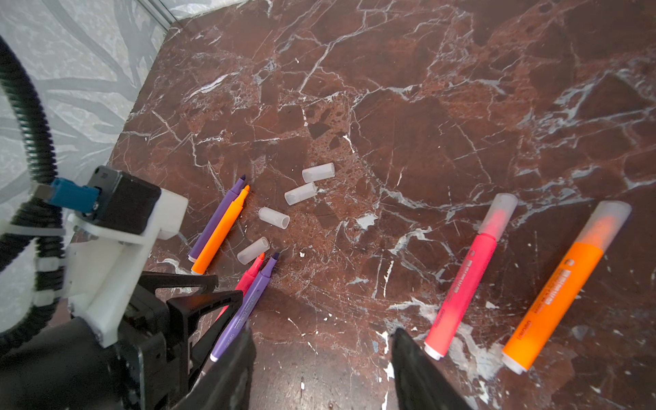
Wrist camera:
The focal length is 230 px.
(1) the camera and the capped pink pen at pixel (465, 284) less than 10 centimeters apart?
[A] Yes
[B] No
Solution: [B]
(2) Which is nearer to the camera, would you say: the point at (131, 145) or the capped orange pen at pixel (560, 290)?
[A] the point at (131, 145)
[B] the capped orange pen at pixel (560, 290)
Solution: [B]
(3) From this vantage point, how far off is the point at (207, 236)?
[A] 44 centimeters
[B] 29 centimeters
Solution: [B]
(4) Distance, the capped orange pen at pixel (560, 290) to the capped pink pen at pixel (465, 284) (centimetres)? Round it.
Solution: 6 centimeters
